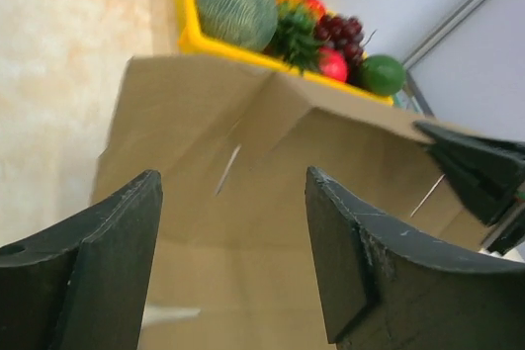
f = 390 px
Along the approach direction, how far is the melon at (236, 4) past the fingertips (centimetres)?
35.0 cm.
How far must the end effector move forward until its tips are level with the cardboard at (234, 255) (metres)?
0.066 m.
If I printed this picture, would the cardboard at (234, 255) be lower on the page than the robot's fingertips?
Yes.
